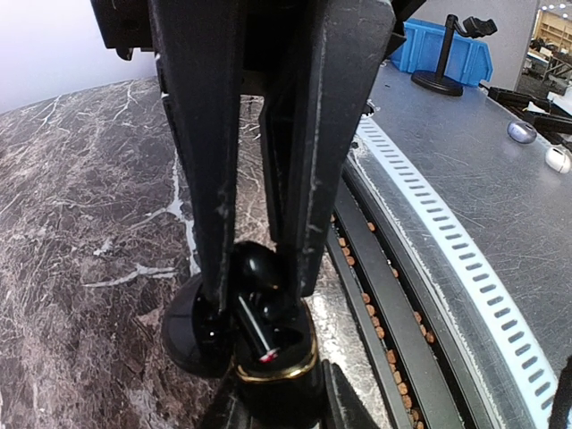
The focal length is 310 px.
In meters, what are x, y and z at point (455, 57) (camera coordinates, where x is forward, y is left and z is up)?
(0.528, -0.383, 0.343)

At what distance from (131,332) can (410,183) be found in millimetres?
266

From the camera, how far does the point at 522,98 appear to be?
520 millimetres

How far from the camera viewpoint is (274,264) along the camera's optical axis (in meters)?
0.07

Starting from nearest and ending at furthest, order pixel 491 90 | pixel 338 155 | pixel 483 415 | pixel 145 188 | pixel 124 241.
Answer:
pixel 338 155 → pixel 483 415 → pixel 124 241 → pixel 145 188 → pixel 491 90

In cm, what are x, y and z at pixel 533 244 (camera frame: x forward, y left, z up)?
(21.9, -23.9, -2.7)

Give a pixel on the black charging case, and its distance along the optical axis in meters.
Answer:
(284, 386), 0.063 meters

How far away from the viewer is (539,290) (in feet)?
0.60

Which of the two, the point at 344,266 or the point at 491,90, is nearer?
the point at 344,266

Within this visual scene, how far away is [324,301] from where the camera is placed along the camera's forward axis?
0.19m

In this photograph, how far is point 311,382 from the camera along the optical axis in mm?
66

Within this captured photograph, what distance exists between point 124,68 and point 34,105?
8.53 inches

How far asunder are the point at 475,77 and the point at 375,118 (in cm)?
41.0

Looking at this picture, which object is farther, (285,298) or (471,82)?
(471,82)

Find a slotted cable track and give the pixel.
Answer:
(463, 256)

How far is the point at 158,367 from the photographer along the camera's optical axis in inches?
5.91

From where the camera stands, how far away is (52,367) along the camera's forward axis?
0.14 meters

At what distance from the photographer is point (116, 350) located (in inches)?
6.07
